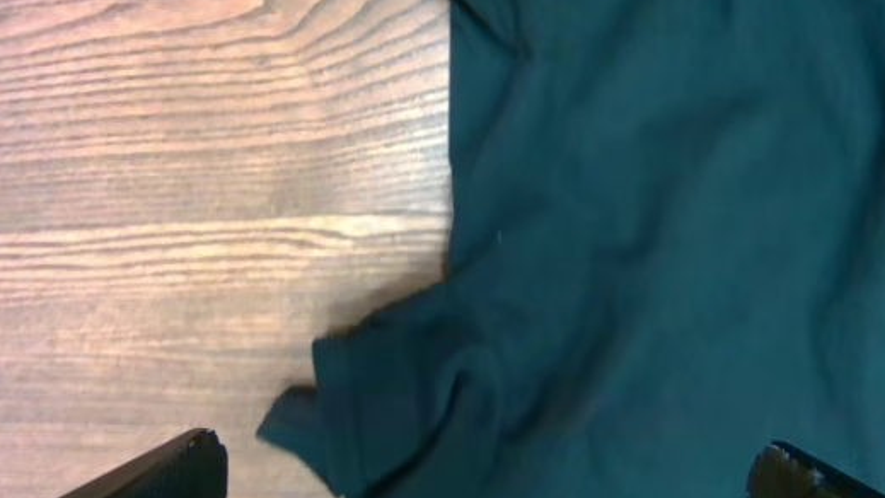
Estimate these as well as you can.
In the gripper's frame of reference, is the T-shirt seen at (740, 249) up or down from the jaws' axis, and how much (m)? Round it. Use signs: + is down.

0.05

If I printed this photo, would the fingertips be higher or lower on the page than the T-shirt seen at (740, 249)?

lower

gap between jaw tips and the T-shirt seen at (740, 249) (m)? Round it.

0.24

